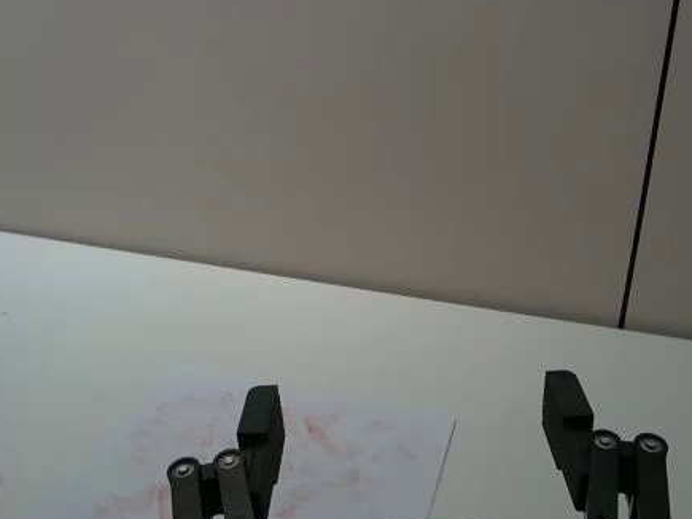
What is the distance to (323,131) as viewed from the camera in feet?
1.770

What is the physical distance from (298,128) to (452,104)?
13.8 cm

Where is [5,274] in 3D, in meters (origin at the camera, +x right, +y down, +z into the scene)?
(-0.319, 0.014, 0.613)

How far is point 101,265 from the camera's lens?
63.3cm

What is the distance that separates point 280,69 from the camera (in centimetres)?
52.9

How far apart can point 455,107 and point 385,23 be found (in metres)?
0.086

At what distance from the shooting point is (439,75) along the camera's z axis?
48.5 centimetres

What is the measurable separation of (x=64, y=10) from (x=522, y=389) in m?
0.513

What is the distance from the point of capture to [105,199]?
648 millimetres

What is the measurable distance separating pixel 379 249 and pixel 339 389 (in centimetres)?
15.8

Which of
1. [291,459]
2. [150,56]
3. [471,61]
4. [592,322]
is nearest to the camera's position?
[291,459]

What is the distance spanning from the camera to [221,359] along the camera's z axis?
1.604 ft

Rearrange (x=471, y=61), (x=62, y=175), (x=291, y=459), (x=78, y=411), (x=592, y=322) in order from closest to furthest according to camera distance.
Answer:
(x=291, y=459)
(x=78, y=411)
(x=471, y=61)
(x=592, y=322)
(x=62, y=175)

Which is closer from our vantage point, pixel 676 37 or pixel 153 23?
pixel 676 37

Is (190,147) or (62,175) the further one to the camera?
(62,175)

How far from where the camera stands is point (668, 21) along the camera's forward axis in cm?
41.4

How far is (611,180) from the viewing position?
0.473 meters

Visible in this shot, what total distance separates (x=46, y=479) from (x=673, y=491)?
0.368 metres

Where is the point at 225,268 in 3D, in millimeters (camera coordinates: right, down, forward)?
(-117, 8, 625)

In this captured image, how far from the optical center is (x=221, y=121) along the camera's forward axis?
1.865 ft

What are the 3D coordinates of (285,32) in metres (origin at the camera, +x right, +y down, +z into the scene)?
(-0.049, -0.187, 0.514)

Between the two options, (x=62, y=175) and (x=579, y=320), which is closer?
(x=579, y=320)

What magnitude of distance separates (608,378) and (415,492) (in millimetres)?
182
